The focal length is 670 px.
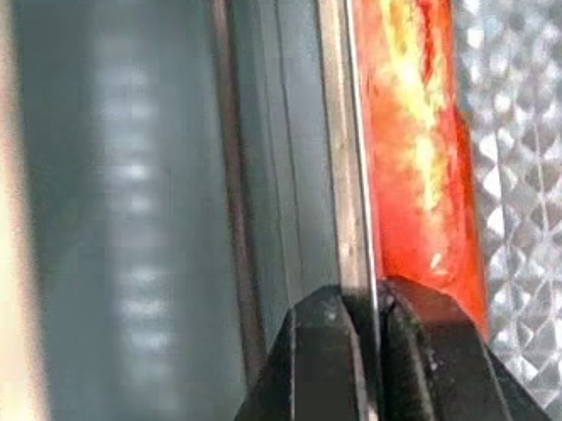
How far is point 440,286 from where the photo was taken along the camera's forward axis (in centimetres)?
9.8

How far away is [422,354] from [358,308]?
19 mm

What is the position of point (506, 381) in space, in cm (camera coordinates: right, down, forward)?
(2.4, 1.8, 6.9)

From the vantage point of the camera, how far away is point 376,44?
0.098m

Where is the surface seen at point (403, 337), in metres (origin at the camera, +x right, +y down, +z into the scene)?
(0.014, 0.015, 0.078)

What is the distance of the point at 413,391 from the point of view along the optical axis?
71 millimetres

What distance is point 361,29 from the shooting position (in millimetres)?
99

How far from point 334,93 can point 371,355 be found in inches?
1.45

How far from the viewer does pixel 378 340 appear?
8.6 centimetres

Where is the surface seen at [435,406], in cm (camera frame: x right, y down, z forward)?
(1.5, 1.9, 6.5)

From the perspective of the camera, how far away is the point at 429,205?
9.8 cm

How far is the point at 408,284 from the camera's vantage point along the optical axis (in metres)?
0.091

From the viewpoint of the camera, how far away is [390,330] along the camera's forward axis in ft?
0.279

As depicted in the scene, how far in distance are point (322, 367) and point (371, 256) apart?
2.5 cm

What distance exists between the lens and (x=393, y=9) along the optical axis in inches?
3.93

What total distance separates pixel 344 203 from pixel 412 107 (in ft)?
0.060
